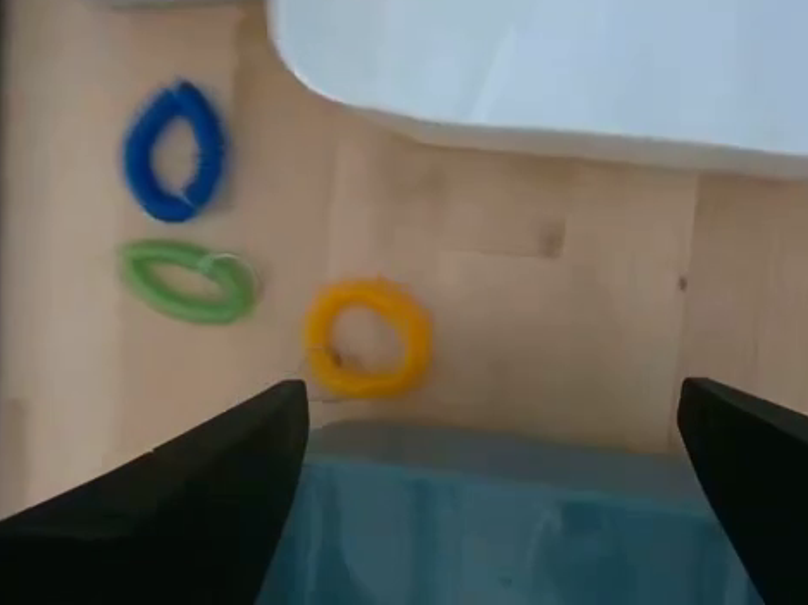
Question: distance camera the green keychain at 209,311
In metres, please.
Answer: It's roughly 0.225 metres from the lens.

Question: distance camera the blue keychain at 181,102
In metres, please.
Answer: It's roughly 0.225 metres from the lens.

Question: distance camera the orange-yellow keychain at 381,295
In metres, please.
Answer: It's roughly 0.215 metres from the lens.

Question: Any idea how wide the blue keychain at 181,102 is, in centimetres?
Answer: 4.8 centimetres

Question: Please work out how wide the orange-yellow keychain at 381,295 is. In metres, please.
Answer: About 0.049 metres, judging by the image.

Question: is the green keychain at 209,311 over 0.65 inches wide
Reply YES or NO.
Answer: YES

